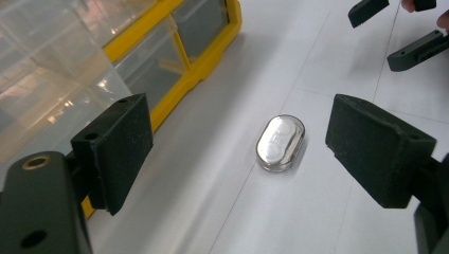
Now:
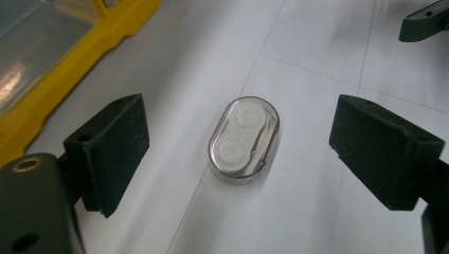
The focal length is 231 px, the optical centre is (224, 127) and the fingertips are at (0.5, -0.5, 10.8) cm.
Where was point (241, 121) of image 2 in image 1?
[278, 131]
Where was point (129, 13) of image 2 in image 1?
[204, 65]
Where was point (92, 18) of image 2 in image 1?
[181, 70]
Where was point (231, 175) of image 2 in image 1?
[271, 164]
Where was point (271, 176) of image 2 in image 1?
[301, 168]
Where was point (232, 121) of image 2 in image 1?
[272, 130]
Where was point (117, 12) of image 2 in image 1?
[196, 65]
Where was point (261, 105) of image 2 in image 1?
[292, 120]
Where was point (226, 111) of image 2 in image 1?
[267, 125]
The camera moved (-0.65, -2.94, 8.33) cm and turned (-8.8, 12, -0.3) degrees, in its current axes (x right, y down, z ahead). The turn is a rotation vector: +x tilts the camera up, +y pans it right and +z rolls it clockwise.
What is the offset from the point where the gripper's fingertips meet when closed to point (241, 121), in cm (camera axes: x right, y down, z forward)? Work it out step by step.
In image 1: (278, 131)
Lens distortion: small
Corrected for the turn = (278, 131) rotated by (8.8, -12, 0.3) degrees = (229, 96)
Shift in y = 96 - 121 = -25 px
Pixels from centre = 96 - 127 = -31 px
Depth = (focal length * move down - pixels from centre * move ahead) / shift = (231 * (-2.94) - (-31) * 8.33) / (-25) = (-679.14 - (-258.23)) / (-25) = -420.91 / (-25) = 16.8 cm
Right of the camera = (x - centre x) * depth / focal length = (241 - 224) * 16.8 / 231 = 1.2 cm
Down from the camera = (y - centre y) * depth / focal length = (121 - 127) * 16.8 / 231 = -0.4 cm
Offset = (right, down, depth) - fingertips = (1.2, -0.4, 16.8) - (0.5, -0.5, 10.8) = (0.7, 0.1, 6.0) cm
Between the fingers? no
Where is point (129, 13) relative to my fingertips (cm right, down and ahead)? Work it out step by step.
In image 1: (204, 65)
Lens distortion: small
Corrected for the turn = (204, 65) rotated by (8.8, -12, 0.3) degrees = (151, 21)
Shift in x = 151 - 129 = 22 px
Pixels from centre = 151 - 224 = -73 px
Depth = (focal length * move right - pixels from centre * move ahead) / shift = (231 * (-0.65) - (-73) * 8.33) / 22 = (-150.15 - (-608.09)) / 22 = 457.94 / 22 = 20.8 cm
Right of the camera = (x - centre x) * depth / focal length = (129 - 224) * 20.8 / 231 = -8.6 cm
Down from the camera = (y - centre y) * depth / focal length = (13 - 127) * 20.8 / 231 = -10.3 cm
Offset = (right, down, depth) - fingertips = (-8.6, -10.3, 20.8) - (0.5, -0.5, 10.8) = (-9.1, -9.8, 10.0) cm
Between the fingers? no
